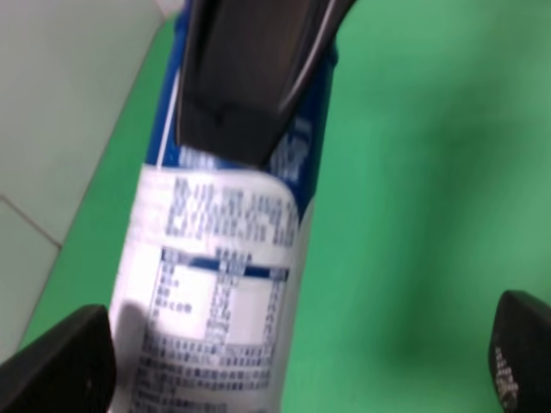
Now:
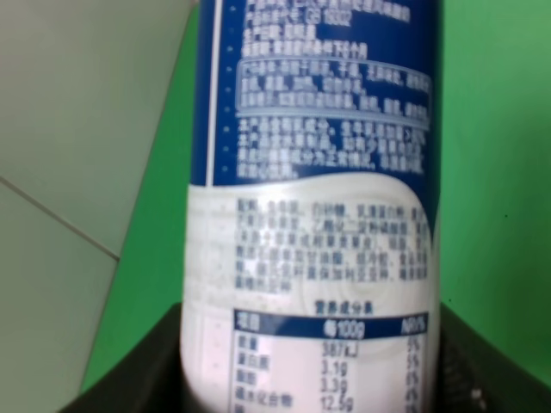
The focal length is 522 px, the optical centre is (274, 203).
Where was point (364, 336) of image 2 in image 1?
[244, 274]
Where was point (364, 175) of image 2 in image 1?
[259, 175]
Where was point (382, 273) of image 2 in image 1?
[262, 237]
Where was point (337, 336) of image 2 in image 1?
[226, 272]
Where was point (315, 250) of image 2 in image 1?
[221, 217]
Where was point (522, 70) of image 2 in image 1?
[438, 120]
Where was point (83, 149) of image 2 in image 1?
[36, 138]
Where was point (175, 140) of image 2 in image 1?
[127, 141]
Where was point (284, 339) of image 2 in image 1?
[192, 269]
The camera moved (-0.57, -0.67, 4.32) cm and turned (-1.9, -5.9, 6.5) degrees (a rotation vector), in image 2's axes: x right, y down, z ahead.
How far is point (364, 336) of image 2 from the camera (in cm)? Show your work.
Same point in image 1: (244, 274)
Lens distortion: small
Corrected for the turn = (244, 274) rotated by (1.9, 5.9, -6.5) degrees = (305, 256)
Disparity in y = 256 − 336 = -80 px
Pixels from centre = 256 − 203 = 53 px
Depth = (focal length × move down − pixels from centre × move ahead) ÷ disparity = (522 × (-0.67) − 53 × 4.32) ÷ (-80) = (-349.74 − 228.96) ÷ (-80) = -578.7 ÷ (-80) = 7.2 cm
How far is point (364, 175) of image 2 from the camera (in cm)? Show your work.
Same point in image 1: (259, 175)
Lens distortion: small
Corrected for the turn = (259, 175) rotated by (1.9, 5.9, -6.5) degrees = (309, 156)
Disparity in x = 309 − 364 = -55 px
Pixels from centre = 309 − 274 = 35 px
Depth = (focal length × move right − pixels from centre × move ahead) ÷ disparity = (522 × (-0.57) − 35 × 4.32) ÷ (-55) = (-297.54 − 151.2) ÷ (-55) = -448.74 ÷ (-55) = 8.2 cm
